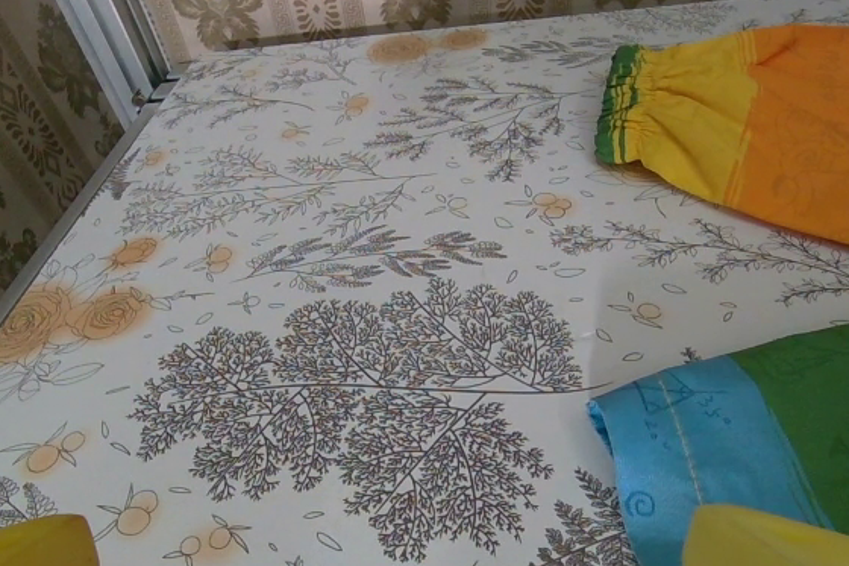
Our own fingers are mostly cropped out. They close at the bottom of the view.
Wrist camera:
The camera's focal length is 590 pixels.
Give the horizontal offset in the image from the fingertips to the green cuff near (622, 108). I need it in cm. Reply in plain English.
Best guess: 10.4 centimetres right.

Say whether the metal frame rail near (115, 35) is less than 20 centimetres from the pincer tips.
No.

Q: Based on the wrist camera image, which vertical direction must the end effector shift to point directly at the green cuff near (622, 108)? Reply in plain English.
Up in the wrist-cam view.

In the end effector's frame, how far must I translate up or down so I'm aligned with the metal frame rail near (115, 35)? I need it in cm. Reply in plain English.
It's 7.5 centimetres up in the gripper's frame.

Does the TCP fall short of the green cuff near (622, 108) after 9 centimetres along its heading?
Yes.

